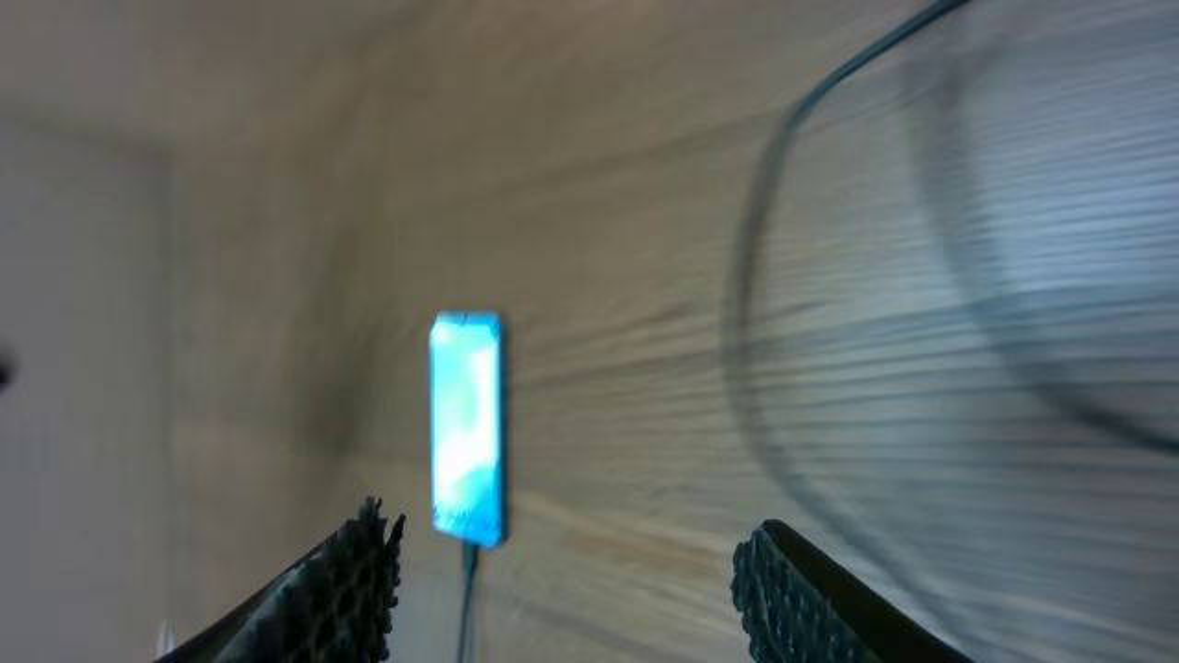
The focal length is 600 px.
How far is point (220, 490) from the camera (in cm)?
72.9
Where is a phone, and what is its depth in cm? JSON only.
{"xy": [465, 332], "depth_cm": 42.3}
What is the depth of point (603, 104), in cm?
35.8
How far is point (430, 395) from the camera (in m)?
0.47
